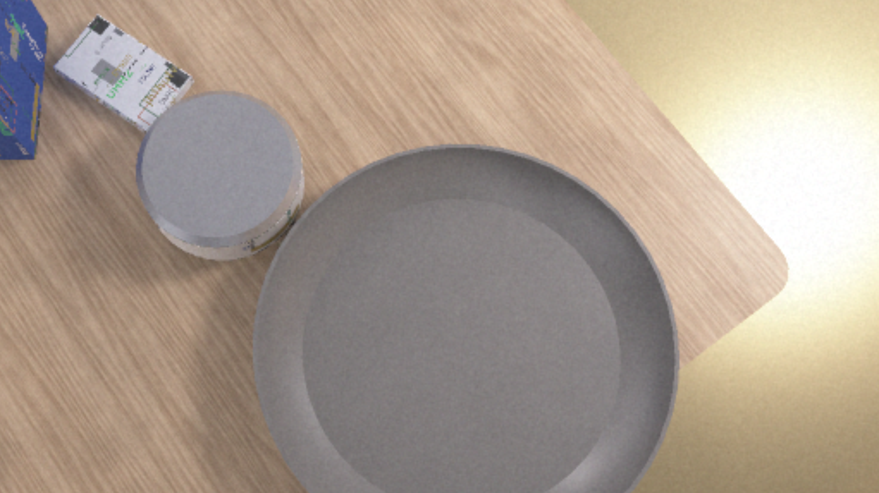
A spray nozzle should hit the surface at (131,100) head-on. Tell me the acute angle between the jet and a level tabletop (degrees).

90

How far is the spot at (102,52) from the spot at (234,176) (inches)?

4.6

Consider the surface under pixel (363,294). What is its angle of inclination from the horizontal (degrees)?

0

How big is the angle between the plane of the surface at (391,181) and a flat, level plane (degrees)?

43

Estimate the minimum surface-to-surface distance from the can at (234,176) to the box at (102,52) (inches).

0.3

